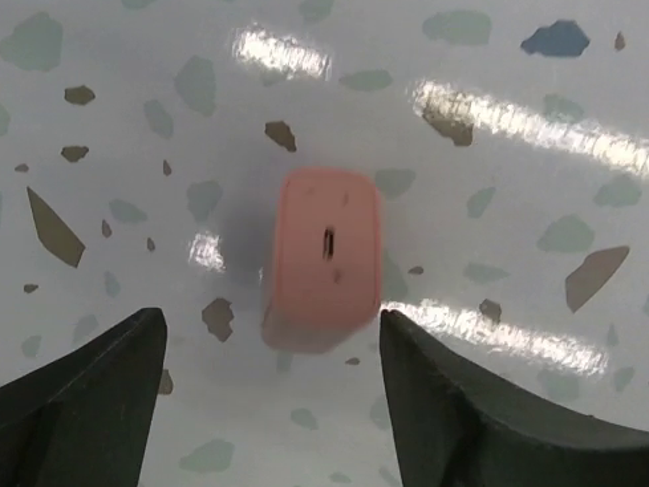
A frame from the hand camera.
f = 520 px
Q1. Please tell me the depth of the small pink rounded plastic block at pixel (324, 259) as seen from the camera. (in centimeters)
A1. 14.0

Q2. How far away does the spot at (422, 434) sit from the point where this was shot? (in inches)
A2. 4.0

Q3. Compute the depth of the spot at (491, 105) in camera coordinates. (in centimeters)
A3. 16.7

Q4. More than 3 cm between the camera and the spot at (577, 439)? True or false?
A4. true

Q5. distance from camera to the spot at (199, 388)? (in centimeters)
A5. 20.1

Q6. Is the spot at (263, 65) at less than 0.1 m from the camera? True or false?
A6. false

